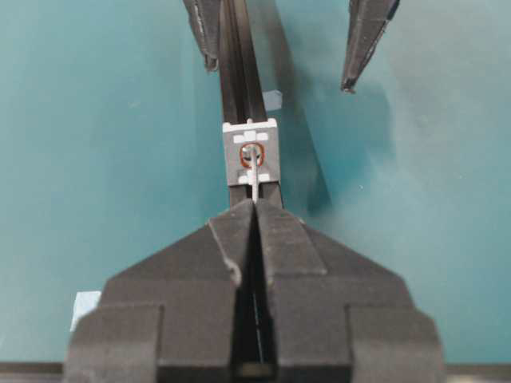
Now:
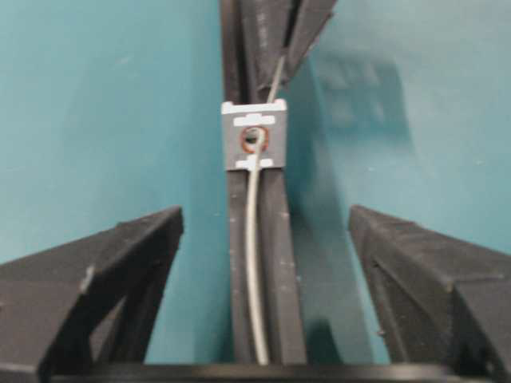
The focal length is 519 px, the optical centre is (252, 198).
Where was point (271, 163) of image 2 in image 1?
[268, 178]
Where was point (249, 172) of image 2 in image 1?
[249, 187]
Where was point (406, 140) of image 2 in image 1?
[393, 159]
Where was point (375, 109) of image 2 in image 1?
[364, 134]
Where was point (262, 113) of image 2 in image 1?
[256, 130]
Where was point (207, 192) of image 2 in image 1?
[214, 214]
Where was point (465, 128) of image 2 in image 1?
[447, 146]
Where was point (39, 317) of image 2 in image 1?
on the gripper
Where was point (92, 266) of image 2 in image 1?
on the gripper
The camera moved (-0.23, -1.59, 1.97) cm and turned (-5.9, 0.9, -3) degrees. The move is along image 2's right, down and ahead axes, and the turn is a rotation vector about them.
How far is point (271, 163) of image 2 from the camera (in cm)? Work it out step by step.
Match in image 1: (268, 178)
Lens distortion: small
Without the rotation = (268, 178) rotated by (5.9, -0.9, 3) degrees = (262, 125)
Disparity in y = 125 − 163 = -38 px
Pixels from centre = 125 − 198 = -73 px
Depth = (focal length × move down − pixels from centre × move ahead) ÷ disparity = (519 × (-1.59) − (-73) × 1.97) ÷ (-38) = (-825.21 − (-143.81)) ÷ (-38) = -681.4 ÷ (-38) = 17.9 cm
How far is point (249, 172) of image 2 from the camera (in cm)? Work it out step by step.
Match in image 1: (249, 187)
Lens distortion: small
Without the rotation = (249, 187) rotated by (5.9, -0.9, 3) degrees = (243, 133)
Disparity in y = 133 − 172 = -39 px
Pixels from centre = 133 − 198 = -65 px
Depth = (focal length × move down − pixels from centre × move ahead) ÷ disparity = (519 × (-1.59) − (-65) × 1.97) ÷ (-39) = (-825.21 − (-128.05)) ÷ (-39) = -697.16 ÷ (-39) = 17.9 cm
